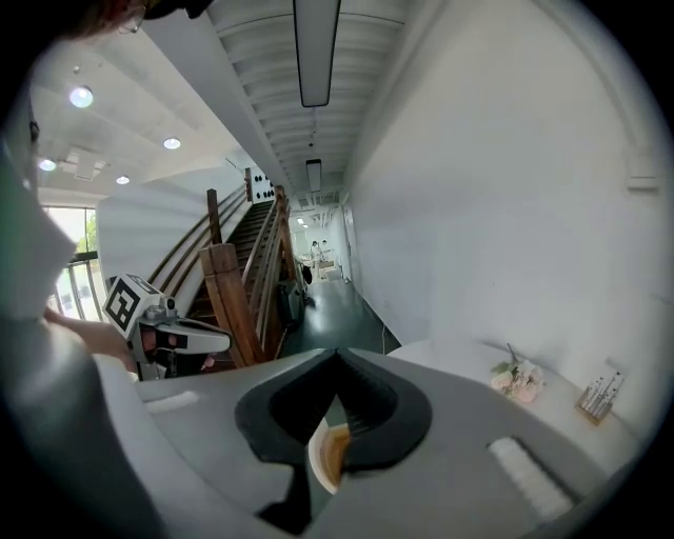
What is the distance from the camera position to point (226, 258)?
79.5 cm

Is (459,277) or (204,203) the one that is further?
(204,203)

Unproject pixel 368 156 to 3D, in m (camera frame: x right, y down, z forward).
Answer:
(0.359, -1.355, 1.635)

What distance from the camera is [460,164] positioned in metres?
0.555

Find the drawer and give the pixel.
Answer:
[329,453]

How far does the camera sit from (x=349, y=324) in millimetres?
2344

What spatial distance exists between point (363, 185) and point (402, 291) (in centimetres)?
150.0

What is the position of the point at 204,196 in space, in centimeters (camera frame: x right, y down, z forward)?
(-262.1, -147.2, 244.6)

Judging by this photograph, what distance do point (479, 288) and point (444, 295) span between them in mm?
263

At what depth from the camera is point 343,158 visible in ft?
7.997

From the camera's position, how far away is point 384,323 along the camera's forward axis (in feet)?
6.628

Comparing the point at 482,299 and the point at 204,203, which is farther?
the point at 204,203

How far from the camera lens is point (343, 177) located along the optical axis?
3.184 m

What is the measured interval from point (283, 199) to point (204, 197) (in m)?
1.635

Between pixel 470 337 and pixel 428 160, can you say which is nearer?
pixel 470 337

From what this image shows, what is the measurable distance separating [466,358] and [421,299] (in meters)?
0.692

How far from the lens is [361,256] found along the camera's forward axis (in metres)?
2.810

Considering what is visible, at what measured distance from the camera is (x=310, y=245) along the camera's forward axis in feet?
17.492
